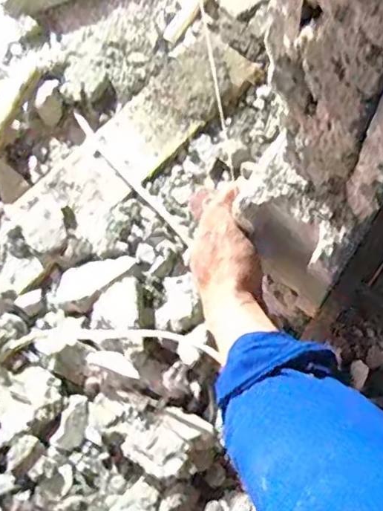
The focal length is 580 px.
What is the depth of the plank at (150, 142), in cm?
76.9
